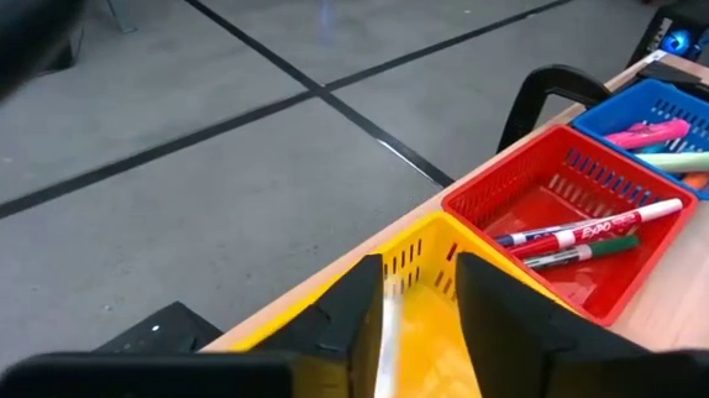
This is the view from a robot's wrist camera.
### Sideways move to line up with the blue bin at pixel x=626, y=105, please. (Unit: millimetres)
Right by 219 millimetres

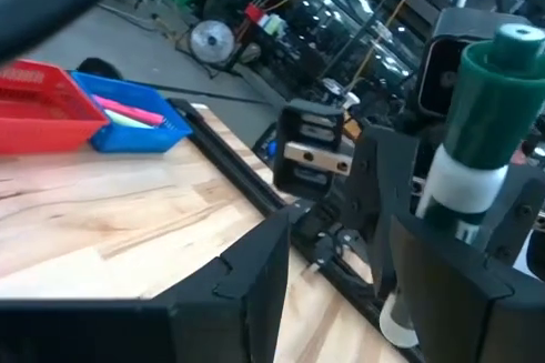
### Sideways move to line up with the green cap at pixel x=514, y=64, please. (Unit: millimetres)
Right by 29 millimetres

